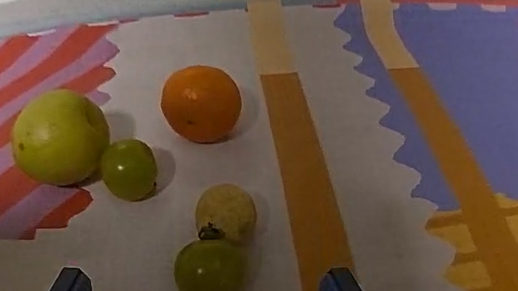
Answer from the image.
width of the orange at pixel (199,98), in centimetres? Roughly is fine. About 4 cm.
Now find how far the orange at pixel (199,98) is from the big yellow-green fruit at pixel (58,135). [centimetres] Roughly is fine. About 7 cm.
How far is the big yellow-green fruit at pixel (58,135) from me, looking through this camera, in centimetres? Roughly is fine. About 21 cm.
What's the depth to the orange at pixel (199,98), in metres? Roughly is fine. About 0.23 m.
